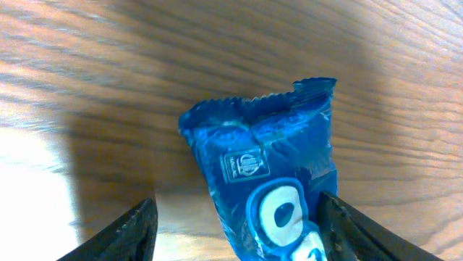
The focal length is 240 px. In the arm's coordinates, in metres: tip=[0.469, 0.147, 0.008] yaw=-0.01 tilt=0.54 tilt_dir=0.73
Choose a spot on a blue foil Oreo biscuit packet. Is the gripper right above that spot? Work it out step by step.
Blue foil Oreo biscuit packet: pixel (257, 140)
Going straight down, the gripper lands at: (228, 215)
Error right in the image ≈ 0.004 m
Error up in the image ≈ 0.032 m
Image right, in the arm's axes = (cos(yaw), sin(yaw)) = (cos(-0.01), sin(-0.01)) = (1.000, -0.010)
Image up, in the arm's axes = (-sin(yaw), cos(yaw)) = (0.010, 1.000)
Move = error right × image right + error up × image up = 0.004 × (1.000, -0.010) + 0.032 × (0.010, 1.000) = (0.004, 0.032) m
Target = tip + move = (0.469, 0.147) + (0.004, 0.032) = (0.473, 0.179) m
Distance to move = √(0.004² + 0.032²) = 0.032 m
Lined up (within 0.02 m)? 0.032 ≥ 0.02, so no
